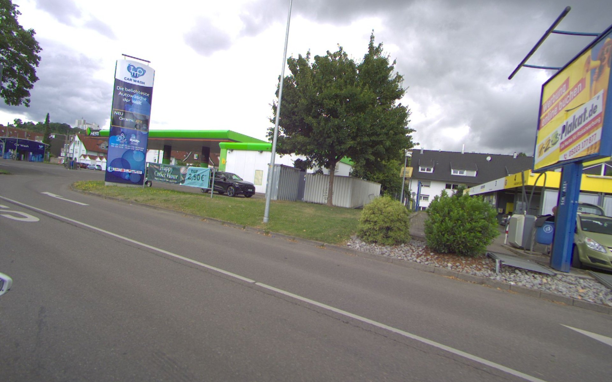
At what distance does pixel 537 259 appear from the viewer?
8.92 meters

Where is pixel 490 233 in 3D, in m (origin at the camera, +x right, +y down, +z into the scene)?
(4.47, 0.79, 7.67)

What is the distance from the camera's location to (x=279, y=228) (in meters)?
10.5

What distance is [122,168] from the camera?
19136mm

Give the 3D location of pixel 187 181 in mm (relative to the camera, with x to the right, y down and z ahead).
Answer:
(-6262, -923, 16447)

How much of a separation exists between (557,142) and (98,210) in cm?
1450

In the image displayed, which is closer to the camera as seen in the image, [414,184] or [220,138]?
[220,138]

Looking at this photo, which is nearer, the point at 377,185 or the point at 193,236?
the point at 193,236

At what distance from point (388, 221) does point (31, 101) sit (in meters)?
36.1

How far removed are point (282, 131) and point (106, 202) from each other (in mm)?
8833

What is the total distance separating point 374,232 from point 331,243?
1.30m

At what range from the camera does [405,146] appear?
1446 cm

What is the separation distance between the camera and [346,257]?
8.05 m

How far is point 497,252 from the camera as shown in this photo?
344 inches

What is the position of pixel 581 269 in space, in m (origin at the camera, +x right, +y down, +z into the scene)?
(7.36, 1.79, 8.43)

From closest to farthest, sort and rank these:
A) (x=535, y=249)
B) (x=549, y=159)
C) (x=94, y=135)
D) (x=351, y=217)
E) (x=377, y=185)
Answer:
(x=549, y=159)
(x=535, y=249)
(x=351, y=217)
(x=377, y=185)
(x=94, y=135)

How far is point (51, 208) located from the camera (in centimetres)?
1051

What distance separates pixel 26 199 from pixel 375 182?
18516mm

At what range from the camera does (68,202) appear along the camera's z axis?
41.6 ft

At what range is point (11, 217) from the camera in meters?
8.11

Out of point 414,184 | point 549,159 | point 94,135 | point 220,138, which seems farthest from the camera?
point 414,184

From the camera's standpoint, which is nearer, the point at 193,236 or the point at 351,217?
the point at 193,236

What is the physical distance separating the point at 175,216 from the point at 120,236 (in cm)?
423
